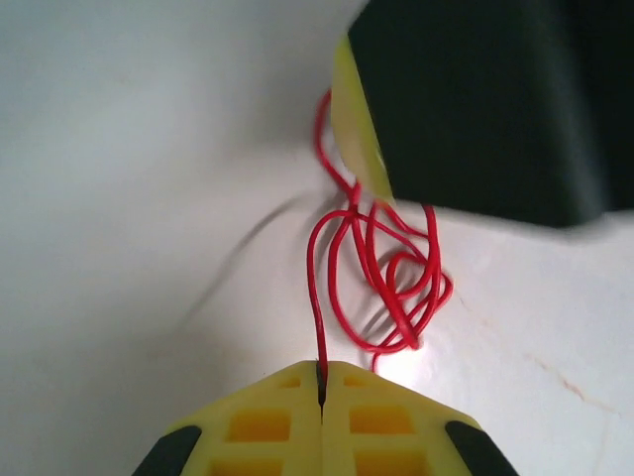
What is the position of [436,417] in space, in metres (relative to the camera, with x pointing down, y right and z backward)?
(0.030, 0.020, -0.065)

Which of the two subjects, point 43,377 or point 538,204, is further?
point 43,377

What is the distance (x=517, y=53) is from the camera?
57 mm

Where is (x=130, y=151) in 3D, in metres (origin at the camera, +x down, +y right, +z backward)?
(-0.026, -0.056, -0.116)

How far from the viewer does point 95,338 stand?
0.105m

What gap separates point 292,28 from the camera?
143 mm

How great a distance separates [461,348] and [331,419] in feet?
0.322

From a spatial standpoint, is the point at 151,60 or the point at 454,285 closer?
the point at 151,60

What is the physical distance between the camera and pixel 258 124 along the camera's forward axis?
132 millimetres

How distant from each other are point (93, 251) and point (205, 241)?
0.100 ft

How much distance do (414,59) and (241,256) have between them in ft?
0.255

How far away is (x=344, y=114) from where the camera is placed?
8.6 centimetres

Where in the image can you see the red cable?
(380, 268)

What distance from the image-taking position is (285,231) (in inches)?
5.10

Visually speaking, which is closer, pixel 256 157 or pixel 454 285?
pixel 256 157

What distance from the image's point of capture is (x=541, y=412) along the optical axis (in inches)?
6.16

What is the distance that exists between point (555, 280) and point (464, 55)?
14.5cm

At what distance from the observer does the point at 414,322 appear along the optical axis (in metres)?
0.141
